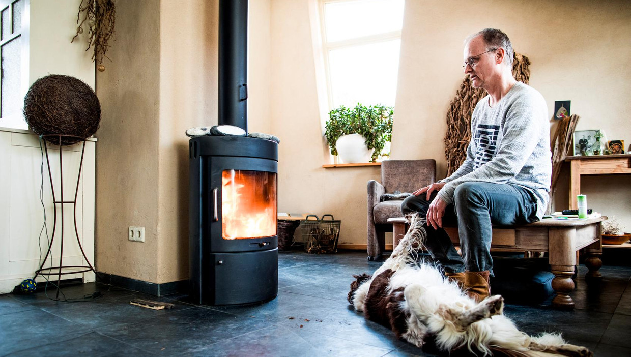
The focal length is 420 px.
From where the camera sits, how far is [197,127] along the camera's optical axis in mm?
2168

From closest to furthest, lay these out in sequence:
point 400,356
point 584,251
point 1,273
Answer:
point 400,356
point 1,273
point 584,251

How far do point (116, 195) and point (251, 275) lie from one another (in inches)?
44.1

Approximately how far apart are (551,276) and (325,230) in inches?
91.2

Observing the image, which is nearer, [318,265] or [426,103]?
[318,265]

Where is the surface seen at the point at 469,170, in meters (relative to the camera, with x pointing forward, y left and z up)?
(2.17, -0.81, 0.04)

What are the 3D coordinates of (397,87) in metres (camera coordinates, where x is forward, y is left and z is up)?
(4.50, -0.88, 0.99)

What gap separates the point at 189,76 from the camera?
2447 millimetres

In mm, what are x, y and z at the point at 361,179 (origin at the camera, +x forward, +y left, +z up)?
(4629, -512, -8)

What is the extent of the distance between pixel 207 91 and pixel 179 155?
1.48 feet

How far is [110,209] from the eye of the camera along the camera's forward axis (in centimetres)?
262

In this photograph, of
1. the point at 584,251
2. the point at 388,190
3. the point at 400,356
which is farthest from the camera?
the point at 388,190

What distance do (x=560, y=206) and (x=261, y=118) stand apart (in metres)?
3.12

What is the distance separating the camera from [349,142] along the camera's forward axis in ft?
15.1

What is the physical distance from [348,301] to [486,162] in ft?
3.05

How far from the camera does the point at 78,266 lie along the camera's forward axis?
2.42m

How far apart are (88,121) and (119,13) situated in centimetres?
72

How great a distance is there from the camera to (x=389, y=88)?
483 centimetres

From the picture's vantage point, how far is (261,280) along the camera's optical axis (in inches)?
82.2

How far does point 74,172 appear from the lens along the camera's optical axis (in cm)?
265

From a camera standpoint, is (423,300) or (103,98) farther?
(103,98)

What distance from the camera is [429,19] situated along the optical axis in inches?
171

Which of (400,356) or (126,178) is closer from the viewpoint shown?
(400,356)
